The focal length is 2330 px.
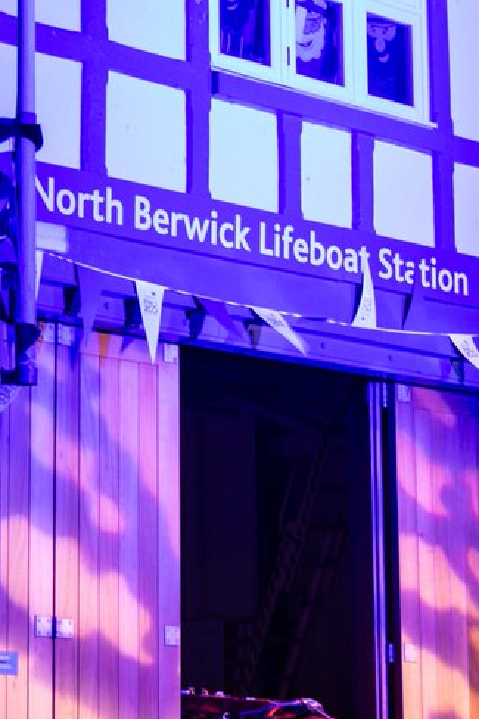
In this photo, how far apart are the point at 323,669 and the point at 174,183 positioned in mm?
6674

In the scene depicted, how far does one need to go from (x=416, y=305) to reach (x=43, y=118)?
305cm

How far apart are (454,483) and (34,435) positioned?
11.6 ft

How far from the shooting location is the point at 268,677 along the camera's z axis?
61.6 feet

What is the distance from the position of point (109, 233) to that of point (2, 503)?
1.65 meters

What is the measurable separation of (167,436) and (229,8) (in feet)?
8.67

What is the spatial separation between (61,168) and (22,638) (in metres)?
2.50

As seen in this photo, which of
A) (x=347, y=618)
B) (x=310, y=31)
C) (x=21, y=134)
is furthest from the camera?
(x=347, y=618)

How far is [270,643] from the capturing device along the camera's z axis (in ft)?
61.9

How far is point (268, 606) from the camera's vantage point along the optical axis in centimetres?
1876

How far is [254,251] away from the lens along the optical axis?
13.5 m

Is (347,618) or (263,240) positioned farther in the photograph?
(347,618)

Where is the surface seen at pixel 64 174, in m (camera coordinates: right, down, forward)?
(-0.94, -0.99, 12.52)

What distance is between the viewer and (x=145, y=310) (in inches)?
501

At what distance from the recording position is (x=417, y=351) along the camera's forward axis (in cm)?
1449

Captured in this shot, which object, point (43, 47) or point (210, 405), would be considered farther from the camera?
point (210, 405)

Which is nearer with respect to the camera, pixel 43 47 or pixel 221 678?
pixel 43 47

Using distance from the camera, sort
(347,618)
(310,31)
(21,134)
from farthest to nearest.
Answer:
(347,618), (310,31), (21,134)

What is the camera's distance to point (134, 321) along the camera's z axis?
12.9 metres

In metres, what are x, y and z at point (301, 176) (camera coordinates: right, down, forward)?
(0.37, -1.10, 13.91)

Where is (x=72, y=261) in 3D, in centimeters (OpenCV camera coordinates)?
(-89, -52, 1245)

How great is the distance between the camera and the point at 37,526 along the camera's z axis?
12.3 metres

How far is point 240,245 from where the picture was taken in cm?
1345
